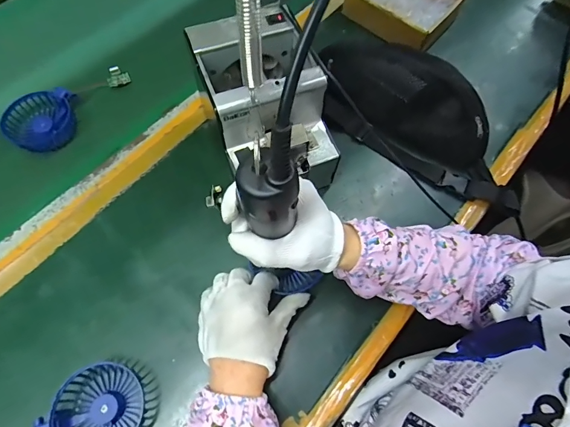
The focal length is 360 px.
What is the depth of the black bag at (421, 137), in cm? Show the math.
Endpoints: (326, 89), (519, 201)
Actual size: about 31.4 cm
Size in the image = sqrt((519 - 326)^2 + (201 - 89)^2) = 223 px
Distance from the camera = focal length * actual size / size in the image = 360 * 31.4 / 223 = 50.7 cm
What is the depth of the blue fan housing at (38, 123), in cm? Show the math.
Endpoints: (0, 120), (77, 120)
Actual size: about 10.9 cm
Size in the image = 77 - 0 = 77 px
Distance from the camera = focal length * actual size / size in the image = 360 * 10.9 / 77 = 51.0 cm
